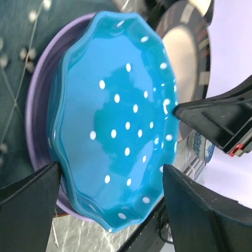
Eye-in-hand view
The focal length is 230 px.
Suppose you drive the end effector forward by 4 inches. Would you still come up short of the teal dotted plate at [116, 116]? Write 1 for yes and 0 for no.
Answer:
0
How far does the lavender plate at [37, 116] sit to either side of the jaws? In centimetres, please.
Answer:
5 centimetres to the left.
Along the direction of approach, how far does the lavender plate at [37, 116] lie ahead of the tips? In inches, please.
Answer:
Roughly 1 inch.
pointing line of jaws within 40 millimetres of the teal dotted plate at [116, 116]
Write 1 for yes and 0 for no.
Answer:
1
